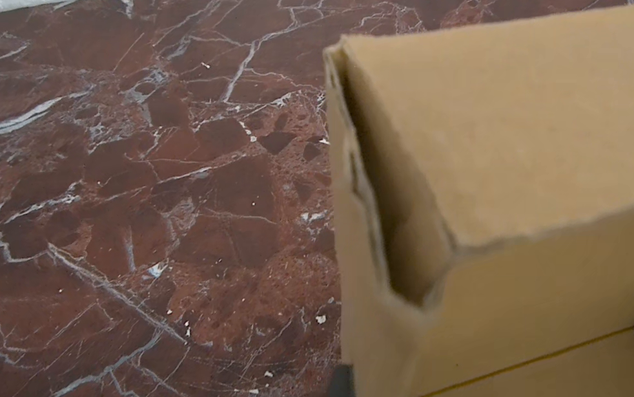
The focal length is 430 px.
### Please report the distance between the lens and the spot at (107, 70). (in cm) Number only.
45.5

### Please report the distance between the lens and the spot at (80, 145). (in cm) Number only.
40.6

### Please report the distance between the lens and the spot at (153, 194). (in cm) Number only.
36.5

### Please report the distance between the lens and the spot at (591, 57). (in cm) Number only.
7.3

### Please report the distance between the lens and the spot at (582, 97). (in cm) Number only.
6.6

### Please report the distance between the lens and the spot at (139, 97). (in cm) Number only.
42.6

